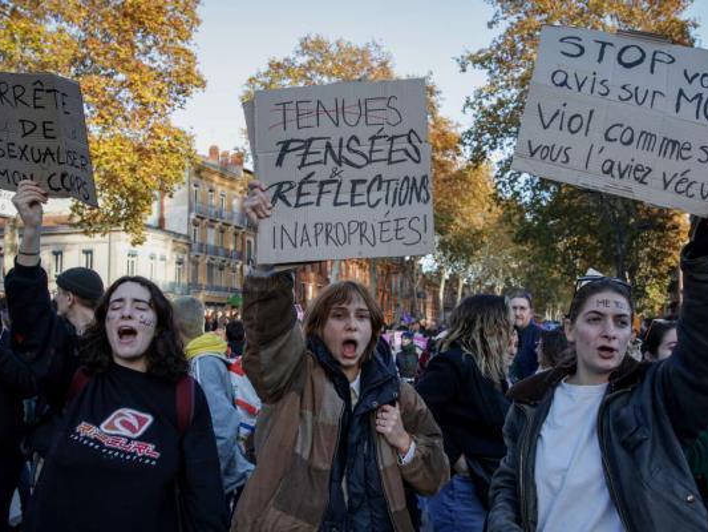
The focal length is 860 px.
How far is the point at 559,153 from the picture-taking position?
3.24 m

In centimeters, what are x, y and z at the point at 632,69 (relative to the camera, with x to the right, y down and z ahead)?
(105, -74, 321)

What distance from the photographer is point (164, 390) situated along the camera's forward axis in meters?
3.36

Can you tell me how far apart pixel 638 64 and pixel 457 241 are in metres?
42.9

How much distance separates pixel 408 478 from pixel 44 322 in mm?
1659

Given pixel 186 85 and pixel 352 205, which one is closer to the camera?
pixel 352 205

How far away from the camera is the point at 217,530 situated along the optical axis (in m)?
3.24

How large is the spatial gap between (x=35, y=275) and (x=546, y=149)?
2.15 metres

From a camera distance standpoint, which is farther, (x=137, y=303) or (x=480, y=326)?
(x=480, y=326)

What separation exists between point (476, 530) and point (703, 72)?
2.57m

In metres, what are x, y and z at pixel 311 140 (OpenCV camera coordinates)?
(-0.17, -0.51, 3.48)

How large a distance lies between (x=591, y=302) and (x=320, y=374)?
1039mm

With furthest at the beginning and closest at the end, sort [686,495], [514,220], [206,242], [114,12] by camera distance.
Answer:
[206,242], [514,220], [114,12], [686,495]

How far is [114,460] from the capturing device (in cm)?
315

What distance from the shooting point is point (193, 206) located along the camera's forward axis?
53672 mm

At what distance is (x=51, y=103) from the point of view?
4343mm

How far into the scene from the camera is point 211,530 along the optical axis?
127 inches

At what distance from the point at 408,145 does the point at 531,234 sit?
28.5m

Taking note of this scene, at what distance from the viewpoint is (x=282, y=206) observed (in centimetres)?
344

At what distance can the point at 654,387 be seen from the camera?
2720 mm

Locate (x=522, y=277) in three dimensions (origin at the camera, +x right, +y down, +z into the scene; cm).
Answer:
(1223, 82, 6209)

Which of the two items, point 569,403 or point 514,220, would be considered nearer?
point 569,403

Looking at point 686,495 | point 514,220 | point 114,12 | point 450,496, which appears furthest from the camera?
point 514,220
